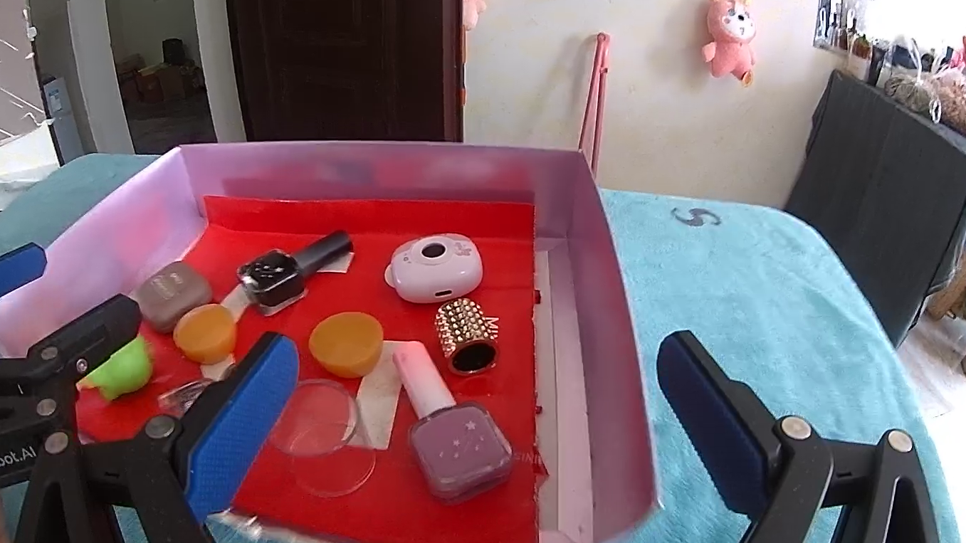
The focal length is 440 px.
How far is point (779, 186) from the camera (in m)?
1.195
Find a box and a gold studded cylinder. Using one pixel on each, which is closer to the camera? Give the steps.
Box: pixel (599, 492), depth ~ 13.8 cm
Gold studded cylinder: pixel (468, 334), depth ~ 19.1 cm
Comparison: 13.8 < 19.1
Closer to the camera: box
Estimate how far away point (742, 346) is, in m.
0.206
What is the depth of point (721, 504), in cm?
13.1
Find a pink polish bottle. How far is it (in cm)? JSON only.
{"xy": [460, 450], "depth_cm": 14.6}
